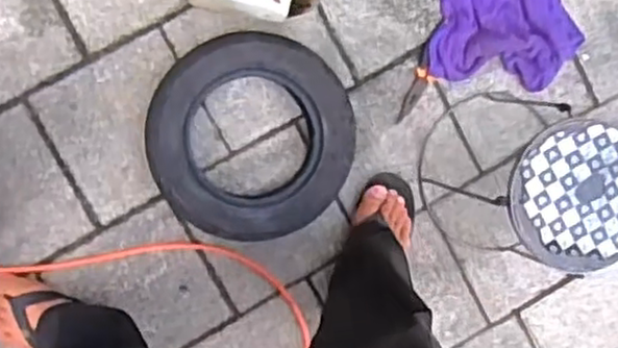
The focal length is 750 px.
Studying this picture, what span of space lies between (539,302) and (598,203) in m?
0.357

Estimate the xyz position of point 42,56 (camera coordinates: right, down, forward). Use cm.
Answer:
(-42.2, -18.5, 114.7)

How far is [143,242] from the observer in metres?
1.227

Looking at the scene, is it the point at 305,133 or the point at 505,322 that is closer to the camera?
the point at 305,133

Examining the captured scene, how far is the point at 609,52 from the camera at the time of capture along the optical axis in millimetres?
1372

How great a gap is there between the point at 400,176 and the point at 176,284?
1.391ft

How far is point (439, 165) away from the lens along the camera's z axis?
4.349 ft

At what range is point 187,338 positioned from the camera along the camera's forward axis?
4.173 ft

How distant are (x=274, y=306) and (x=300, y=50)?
44.7 centimetres

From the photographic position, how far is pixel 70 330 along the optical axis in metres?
1.130

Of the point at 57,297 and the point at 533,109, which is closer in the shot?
the point at 57,297

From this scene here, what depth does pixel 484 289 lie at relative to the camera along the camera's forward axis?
4.536 ft

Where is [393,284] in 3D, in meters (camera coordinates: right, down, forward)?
(0.108, 0.143, 0.985)

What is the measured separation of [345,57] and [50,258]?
0.592 metres

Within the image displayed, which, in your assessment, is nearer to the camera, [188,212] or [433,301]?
[188,212]

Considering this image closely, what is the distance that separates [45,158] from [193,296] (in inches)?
13.29

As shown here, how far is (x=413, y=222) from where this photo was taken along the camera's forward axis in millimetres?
1302

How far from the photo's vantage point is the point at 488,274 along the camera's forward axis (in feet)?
4.534

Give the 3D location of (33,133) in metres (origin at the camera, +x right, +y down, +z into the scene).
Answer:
(-0.438, -0.063, 1.159)

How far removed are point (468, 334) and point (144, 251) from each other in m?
0.601

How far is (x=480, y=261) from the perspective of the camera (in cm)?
137.8
